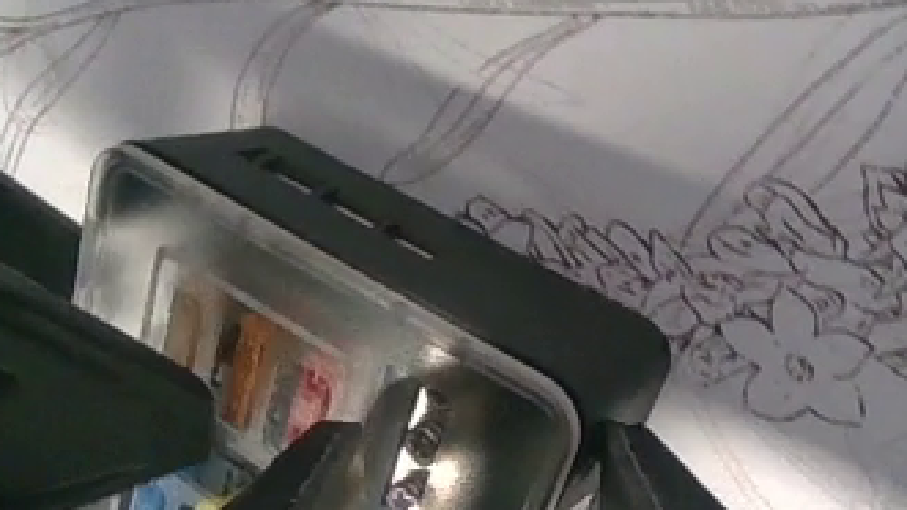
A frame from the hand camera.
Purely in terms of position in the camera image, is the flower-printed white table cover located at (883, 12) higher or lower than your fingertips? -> In the camera image, the flower-printed white table cover located at (883, 12) appears higher than the fingertips.
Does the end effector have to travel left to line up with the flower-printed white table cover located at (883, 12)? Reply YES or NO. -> NO
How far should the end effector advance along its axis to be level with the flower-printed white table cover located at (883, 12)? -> Still 3.8 cm.
